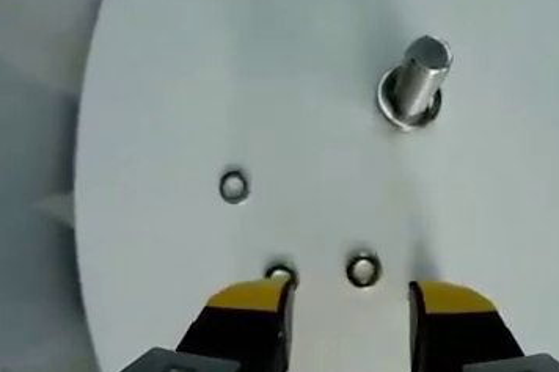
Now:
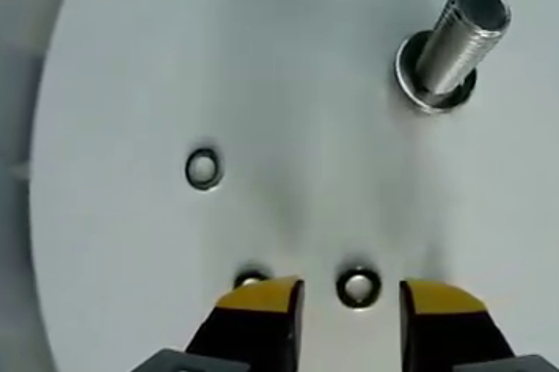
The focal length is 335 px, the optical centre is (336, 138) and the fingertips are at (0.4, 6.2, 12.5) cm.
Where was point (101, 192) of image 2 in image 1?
[143, 211]
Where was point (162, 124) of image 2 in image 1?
[194, 153]
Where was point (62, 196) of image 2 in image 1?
[105, 217]
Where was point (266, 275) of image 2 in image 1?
[290, 268]
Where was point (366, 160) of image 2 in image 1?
[362, 172]
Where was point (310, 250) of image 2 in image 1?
[325, 246]
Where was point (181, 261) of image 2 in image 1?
[218, 262]
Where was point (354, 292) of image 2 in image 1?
[360, 274]
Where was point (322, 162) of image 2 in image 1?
[328, 175]
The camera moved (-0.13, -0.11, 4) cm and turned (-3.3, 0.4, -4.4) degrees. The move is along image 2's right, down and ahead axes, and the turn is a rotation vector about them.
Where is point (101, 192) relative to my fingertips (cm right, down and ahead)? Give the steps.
Match in image 1: (143, 211)
Lens distortion: too large to triangulate
Depth by eye ≈ 13.8 cm
Right of the camera ≈ -11.9 cm
Down from the camera ≈ 2.8 cm
Offset = (right, down, depth) - fingertips = (-11.9, 2.8, 13.8) - (0.4, 6.2, 12.5) = (-12.3, -3.4, 1.3) cm
Between the fingers? no
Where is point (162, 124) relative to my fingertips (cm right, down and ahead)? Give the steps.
Match in image 1: (194, 153)
Lens distortion: too large to triangulate
Depth by eye ≈ 14.4 cm
Right of the camera ≈ -8.3 cm
Down from the camera ≈ -0.6 cm
Offset = (right, down, depth) - fingertips = (-8.3, -0.6, 14.4) - (0.4, 6.2, 12.5) = (-8.7, -6.8, 1.9) cm
Between the fingers? no
